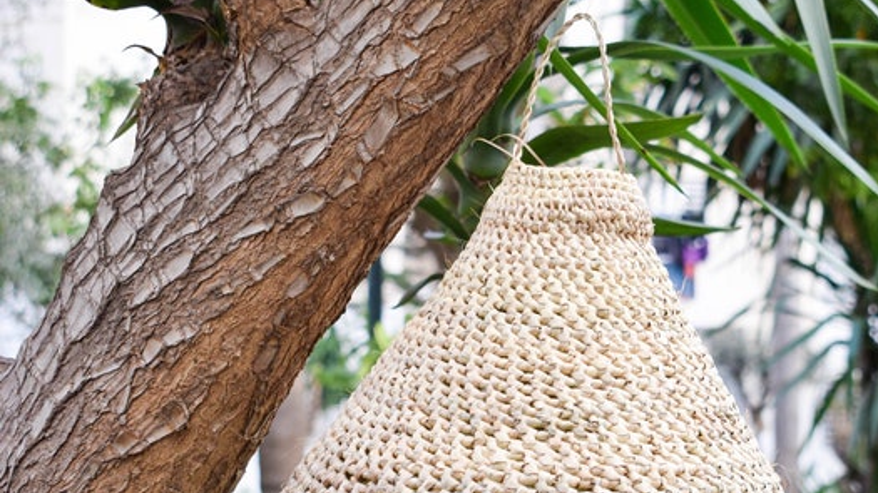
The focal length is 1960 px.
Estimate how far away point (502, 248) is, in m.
1.37
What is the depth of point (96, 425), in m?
1.35
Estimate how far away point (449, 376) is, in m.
1.32
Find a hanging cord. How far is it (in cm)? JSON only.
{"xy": [604, 86], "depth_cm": 140.3}
